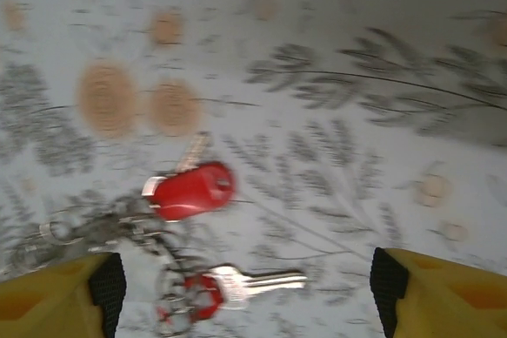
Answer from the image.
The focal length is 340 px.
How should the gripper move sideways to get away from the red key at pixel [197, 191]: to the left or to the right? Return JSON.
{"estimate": "right"}
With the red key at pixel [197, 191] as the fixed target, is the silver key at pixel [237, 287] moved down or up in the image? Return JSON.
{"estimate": "up"}
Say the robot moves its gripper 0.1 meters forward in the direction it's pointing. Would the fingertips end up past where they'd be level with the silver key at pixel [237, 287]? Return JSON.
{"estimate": true}
